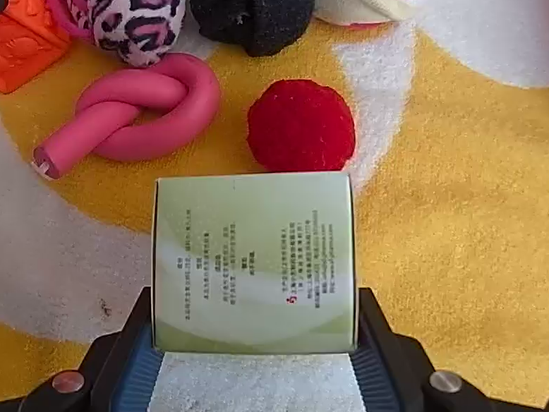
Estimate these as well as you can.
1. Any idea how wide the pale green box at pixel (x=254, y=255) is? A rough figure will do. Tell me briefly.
Looks like 49 mm.
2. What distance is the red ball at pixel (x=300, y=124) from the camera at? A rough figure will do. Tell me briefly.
Approximately 153 mm.
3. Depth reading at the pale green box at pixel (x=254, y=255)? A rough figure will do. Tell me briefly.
The pale green box at pixel (x=254, y=255) sits about 102 mm away.
